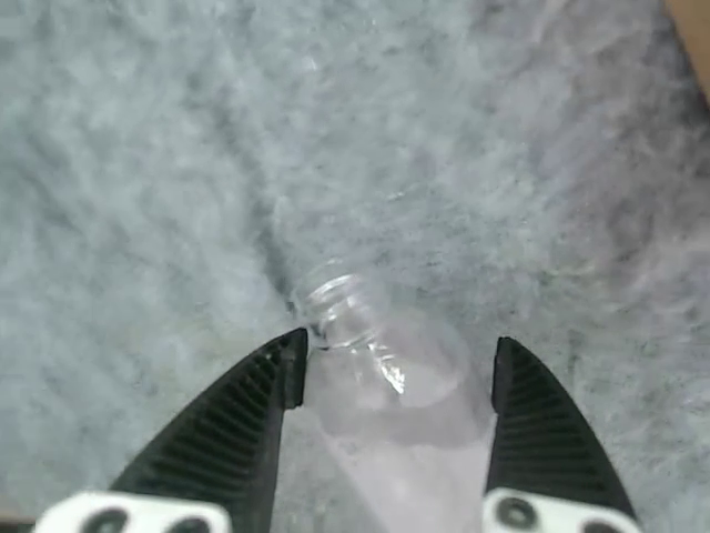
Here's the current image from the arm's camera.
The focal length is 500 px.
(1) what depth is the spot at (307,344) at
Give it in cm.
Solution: 13.1 centimeters.
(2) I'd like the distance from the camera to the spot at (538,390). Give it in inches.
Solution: 4.2 inches.
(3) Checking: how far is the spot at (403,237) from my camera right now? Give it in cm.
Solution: 12.8 centimeters.
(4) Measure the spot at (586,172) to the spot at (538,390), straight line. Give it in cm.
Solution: 5.5 centimeters.
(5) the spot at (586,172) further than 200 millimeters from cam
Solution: Nope.
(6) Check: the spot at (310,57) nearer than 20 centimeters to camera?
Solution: Yep.
